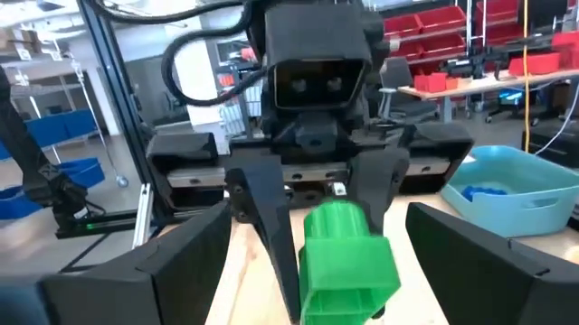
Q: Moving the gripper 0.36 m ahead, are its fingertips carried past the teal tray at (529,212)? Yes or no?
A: yes
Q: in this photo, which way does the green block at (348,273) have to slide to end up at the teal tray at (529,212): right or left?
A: right
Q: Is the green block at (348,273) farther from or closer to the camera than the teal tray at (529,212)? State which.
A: closer
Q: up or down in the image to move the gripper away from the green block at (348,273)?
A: up
